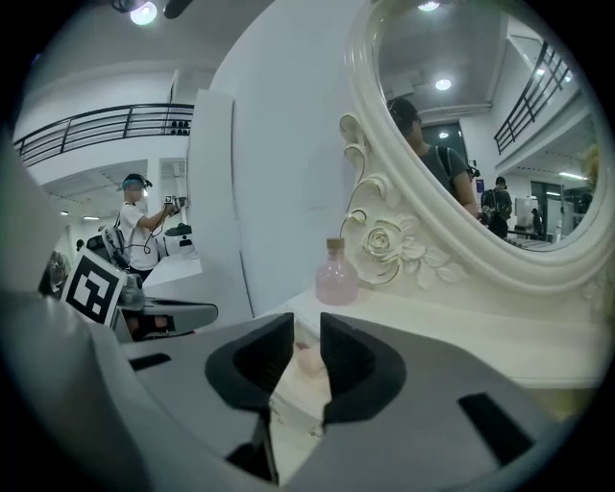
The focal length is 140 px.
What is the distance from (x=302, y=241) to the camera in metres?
0.424

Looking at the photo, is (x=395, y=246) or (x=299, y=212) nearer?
(x=395, y=246)

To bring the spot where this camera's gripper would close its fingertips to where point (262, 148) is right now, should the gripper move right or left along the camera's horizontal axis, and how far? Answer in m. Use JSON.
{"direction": "left", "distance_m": 0.164}

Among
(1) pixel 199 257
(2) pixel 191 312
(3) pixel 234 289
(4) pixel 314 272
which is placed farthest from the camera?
(3) pixel 234 289

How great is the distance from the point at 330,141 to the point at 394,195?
210mm

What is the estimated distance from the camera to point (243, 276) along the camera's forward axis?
0.862 metres

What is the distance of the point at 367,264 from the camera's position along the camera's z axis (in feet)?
0.788

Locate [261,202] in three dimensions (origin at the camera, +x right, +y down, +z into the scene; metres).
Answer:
(-0.180, -0.169, 0.561)

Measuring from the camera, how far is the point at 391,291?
221mm

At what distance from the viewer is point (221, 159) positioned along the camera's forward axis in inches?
27.56

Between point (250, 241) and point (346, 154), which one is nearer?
point (346, 154)

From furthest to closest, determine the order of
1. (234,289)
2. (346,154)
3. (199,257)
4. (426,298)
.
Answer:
(234,289) > (199,257) > (346,154) > (426,298)

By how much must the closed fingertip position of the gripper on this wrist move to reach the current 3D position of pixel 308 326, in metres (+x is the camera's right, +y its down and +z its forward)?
(0.010, 0.061, 0.079)

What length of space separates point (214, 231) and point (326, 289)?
2.450 feet

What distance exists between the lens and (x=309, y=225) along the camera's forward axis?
15.40 inches

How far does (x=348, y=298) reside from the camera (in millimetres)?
218

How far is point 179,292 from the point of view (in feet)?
1.963

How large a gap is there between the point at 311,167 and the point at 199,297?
0.848m

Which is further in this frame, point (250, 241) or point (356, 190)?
point (250, 241)

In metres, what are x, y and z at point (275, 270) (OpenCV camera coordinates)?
(-0.125, 0.107, 0.572)

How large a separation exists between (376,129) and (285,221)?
1.158 feet

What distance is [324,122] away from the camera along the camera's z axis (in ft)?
0.952

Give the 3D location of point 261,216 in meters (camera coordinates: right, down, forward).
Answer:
(-0.184, -0.113, 0.578)

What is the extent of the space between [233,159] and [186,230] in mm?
1410

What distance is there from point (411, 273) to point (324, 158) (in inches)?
11.96

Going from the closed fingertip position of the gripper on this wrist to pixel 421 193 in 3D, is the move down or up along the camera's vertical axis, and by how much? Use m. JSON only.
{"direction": "up", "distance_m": 0.119}

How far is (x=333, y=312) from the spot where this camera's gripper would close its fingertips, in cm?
12.1
